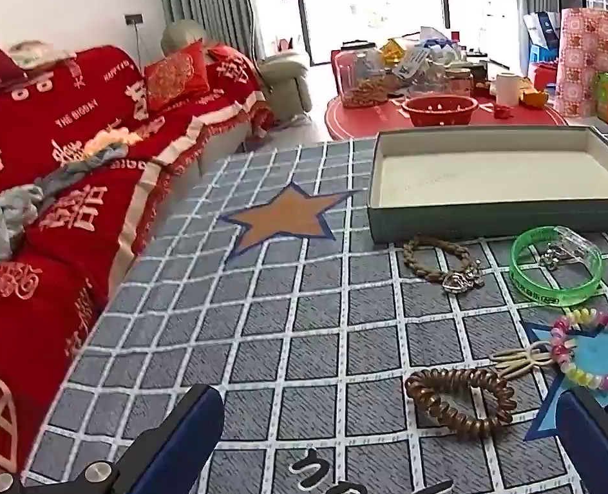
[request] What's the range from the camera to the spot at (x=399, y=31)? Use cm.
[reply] 422.8
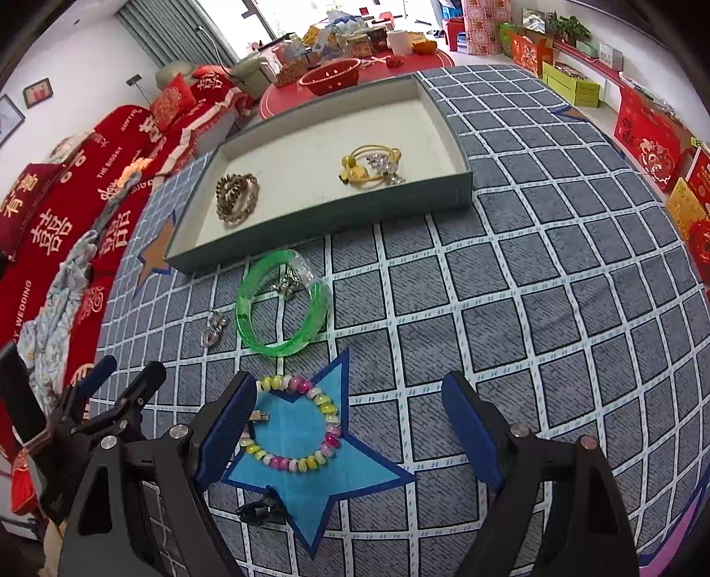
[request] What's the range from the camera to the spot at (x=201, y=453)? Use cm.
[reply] 6.4
